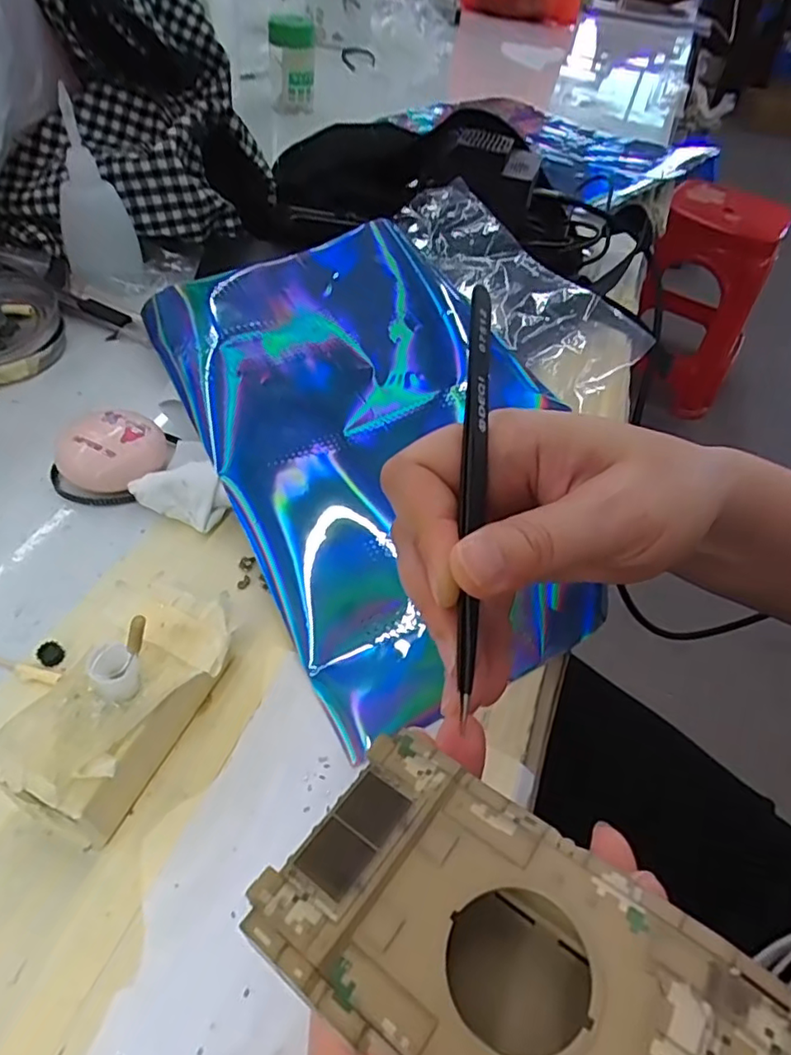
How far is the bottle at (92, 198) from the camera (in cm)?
36.2
